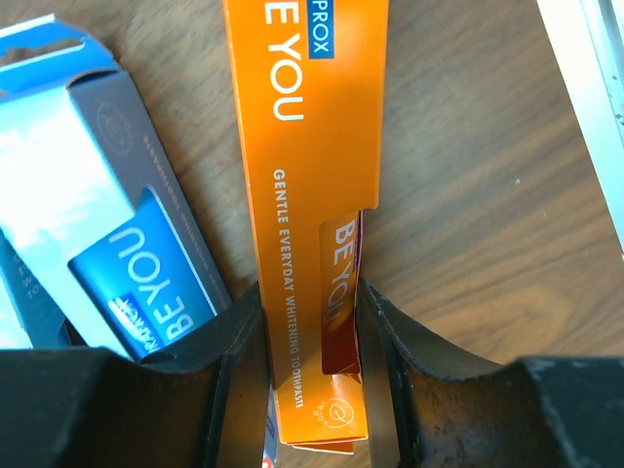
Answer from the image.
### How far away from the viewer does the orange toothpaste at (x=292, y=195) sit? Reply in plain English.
94 mm or so.

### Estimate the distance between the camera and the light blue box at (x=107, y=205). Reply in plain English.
Close to 99 mm.

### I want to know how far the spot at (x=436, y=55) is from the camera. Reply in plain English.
I'd estimate 115 mm.

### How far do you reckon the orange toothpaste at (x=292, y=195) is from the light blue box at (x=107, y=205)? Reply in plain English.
approx 49 mm

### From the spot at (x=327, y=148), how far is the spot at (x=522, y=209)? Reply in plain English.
Best guess: 91 mm.

